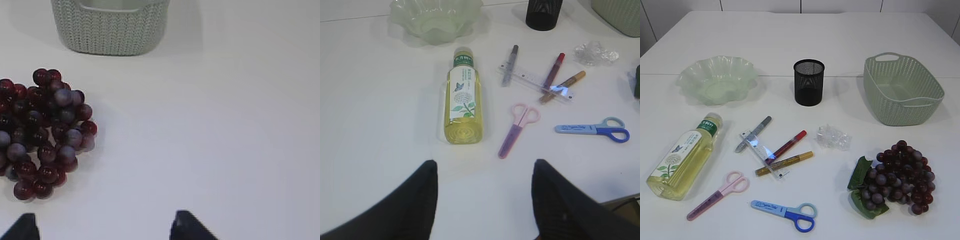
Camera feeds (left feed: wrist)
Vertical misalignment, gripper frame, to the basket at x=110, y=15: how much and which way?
Roughly 21 mm up.
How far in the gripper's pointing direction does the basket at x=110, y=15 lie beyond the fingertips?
369 mm or so.
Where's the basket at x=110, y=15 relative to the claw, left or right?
Right for the basket at x=110, y=15.
